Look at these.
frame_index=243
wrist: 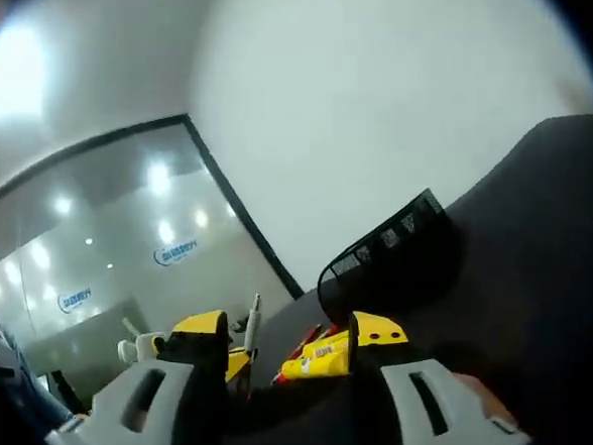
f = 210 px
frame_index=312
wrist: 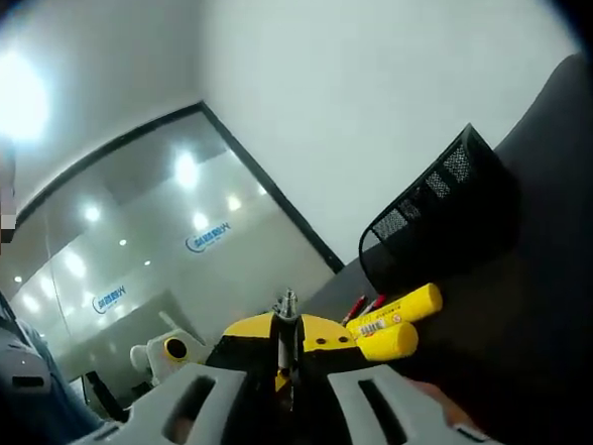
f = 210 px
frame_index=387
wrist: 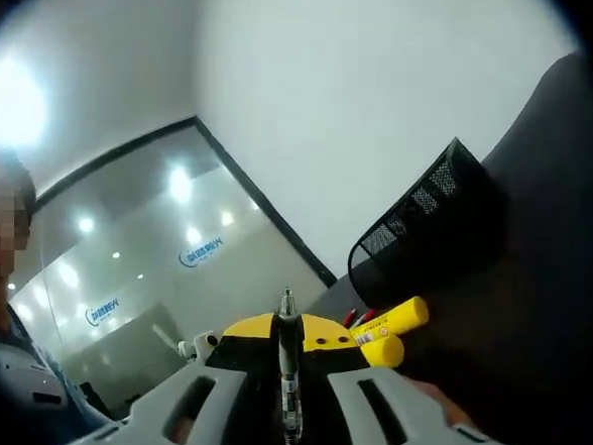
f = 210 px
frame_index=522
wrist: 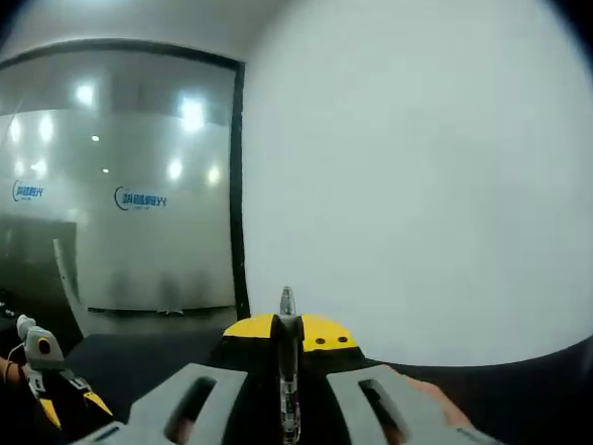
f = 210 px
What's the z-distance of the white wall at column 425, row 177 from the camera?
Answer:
Around 333 mm.
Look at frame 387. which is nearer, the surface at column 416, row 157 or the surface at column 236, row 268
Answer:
The surface at column 416, row 157 sits closer.
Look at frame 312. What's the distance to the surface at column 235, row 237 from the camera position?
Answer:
It's 1042 mm away.
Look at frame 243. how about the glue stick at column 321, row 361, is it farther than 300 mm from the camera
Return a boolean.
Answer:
false
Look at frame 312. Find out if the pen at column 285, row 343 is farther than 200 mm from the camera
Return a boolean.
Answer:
false
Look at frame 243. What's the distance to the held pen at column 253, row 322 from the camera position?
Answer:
Roughly 171 mm from the viewpoint.
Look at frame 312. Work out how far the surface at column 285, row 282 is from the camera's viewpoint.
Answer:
The camera is 1015 mm from the surface at column 285, row 282.
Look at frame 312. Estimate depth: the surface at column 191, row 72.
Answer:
Maybe 1158 mm.
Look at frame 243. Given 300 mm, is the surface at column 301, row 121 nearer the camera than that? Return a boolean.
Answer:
false
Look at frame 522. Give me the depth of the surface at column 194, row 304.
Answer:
About 773 mm.
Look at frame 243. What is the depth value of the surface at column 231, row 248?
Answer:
Estimated at 1108 mm.
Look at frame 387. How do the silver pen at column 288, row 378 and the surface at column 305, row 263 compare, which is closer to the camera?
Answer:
It looks like the silver pen at column 288, row 378 is nearer.
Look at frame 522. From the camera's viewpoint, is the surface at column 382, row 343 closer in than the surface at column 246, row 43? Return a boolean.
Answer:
true
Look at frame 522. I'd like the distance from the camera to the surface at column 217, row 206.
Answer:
It's 922 mm away.
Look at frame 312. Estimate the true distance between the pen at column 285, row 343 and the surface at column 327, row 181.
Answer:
My estimate is 805 mm.
